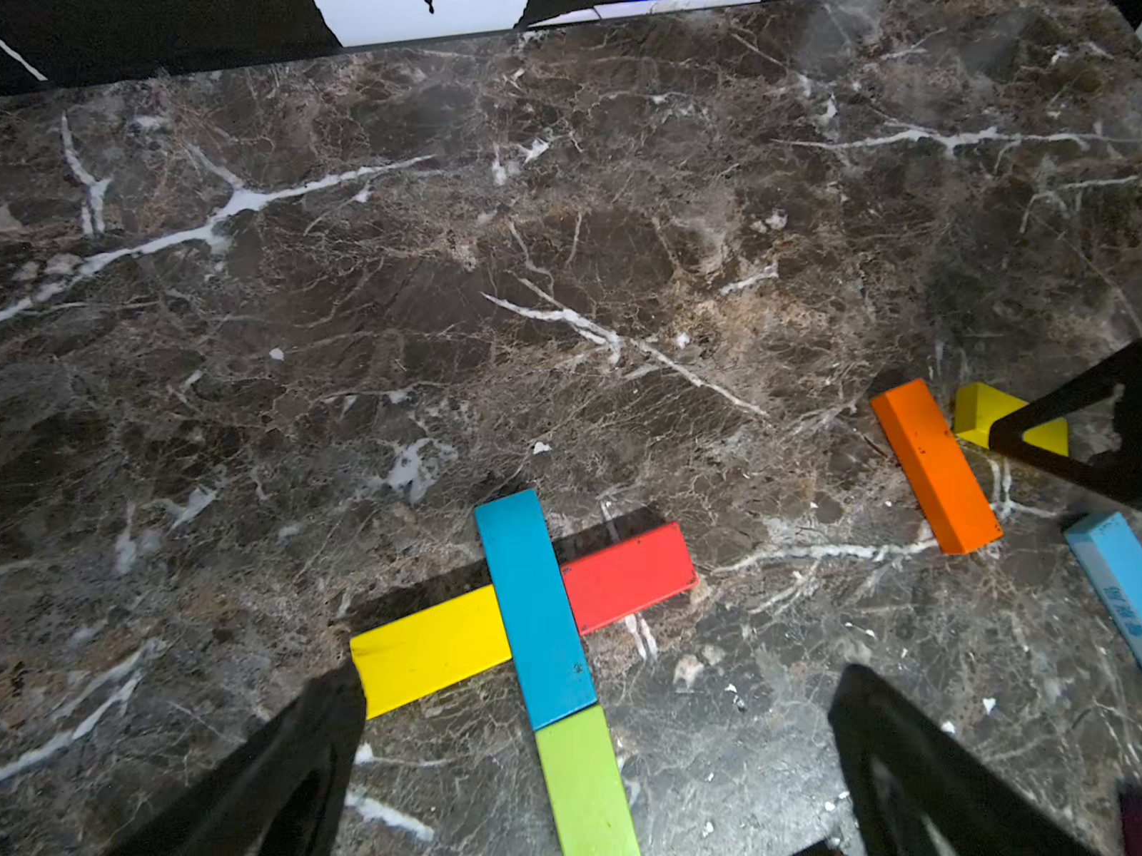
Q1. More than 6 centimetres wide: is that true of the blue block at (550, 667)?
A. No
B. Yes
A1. A

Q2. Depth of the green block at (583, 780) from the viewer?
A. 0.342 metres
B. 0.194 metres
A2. B

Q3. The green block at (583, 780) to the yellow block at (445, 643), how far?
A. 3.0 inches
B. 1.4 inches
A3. A

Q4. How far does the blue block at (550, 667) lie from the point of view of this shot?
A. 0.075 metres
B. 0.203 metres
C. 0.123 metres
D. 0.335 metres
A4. B

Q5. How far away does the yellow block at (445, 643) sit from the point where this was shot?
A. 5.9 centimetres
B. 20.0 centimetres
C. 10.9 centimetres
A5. B

